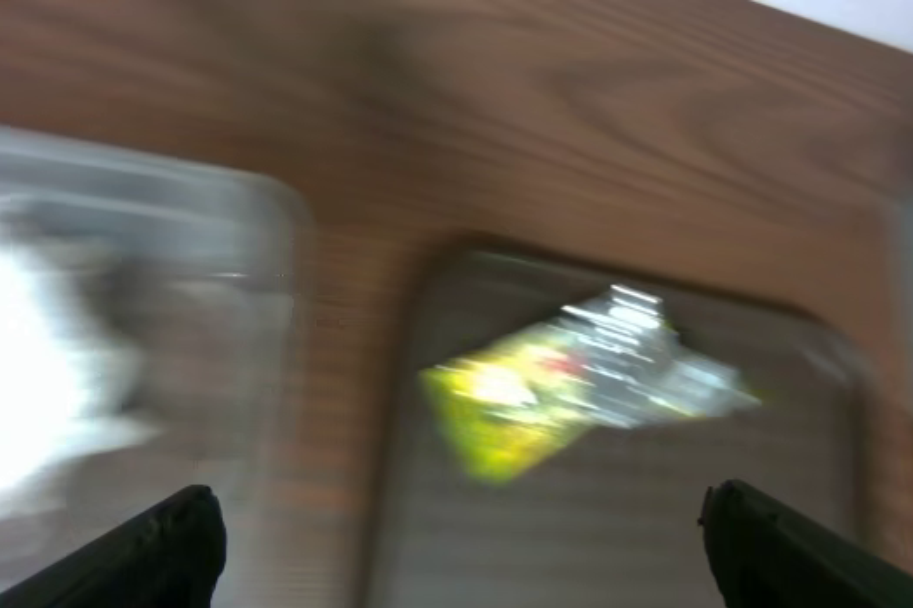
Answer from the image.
Which way to the brown tray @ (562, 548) from the tool tip, left or right?
A) right
B) left
Answer: A) right
in gripper-cam coordinates, is the brown tray an up move or a down move?
A) down
B) up
Answer: A) down
How far should I advance the hand so its fingertips are level with the brown tray?
A) 3.3 cm
B) 1.7 cm
C) 13.2 cm
D) 6.6 cm
Answer: C) 13.2 cm
